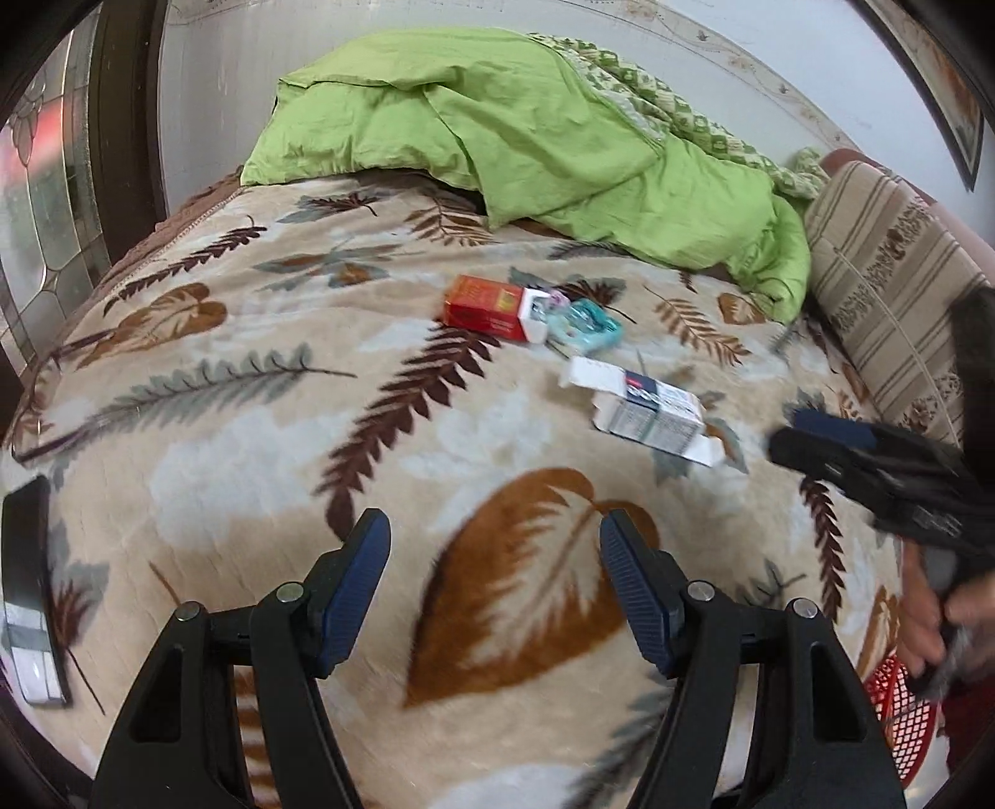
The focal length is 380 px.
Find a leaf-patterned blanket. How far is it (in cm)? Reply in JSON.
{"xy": [267, 380], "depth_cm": 23.7}
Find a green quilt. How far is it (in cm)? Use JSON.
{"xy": [564, 135], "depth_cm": 44.7}
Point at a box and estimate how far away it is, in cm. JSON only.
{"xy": [478, 304], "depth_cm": 31.2}
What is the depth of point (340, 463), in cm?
21.0
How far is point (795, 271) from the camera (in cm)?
53.0
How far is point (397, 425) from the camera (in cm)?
24.0
